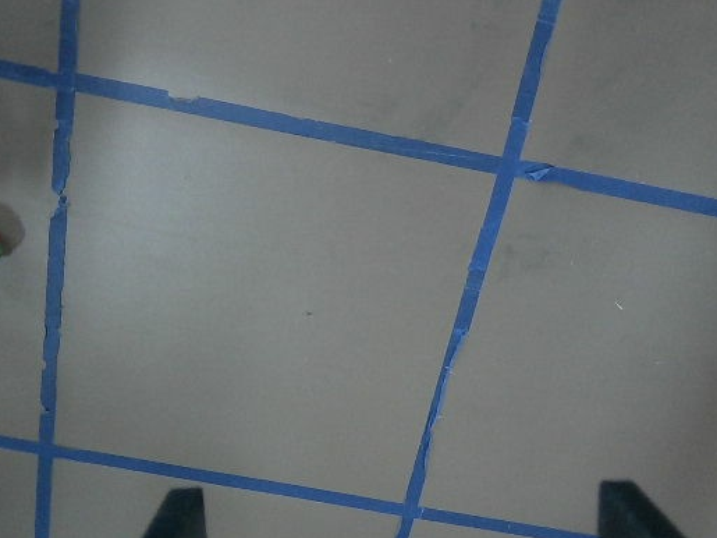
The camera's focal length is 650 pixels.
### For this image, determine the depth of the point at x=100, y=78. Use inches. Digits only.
13.4

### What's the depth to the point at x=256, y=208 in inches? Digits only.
14.4

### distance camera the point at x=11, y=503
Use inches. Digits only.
17.0

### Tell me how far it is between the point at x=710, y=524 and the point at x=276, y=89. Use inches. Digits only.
15.7

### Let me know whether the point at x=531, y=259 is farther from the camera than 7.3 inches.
yes

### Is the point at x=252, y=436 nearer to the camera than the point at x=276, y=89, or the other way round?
point at x=276, y=89

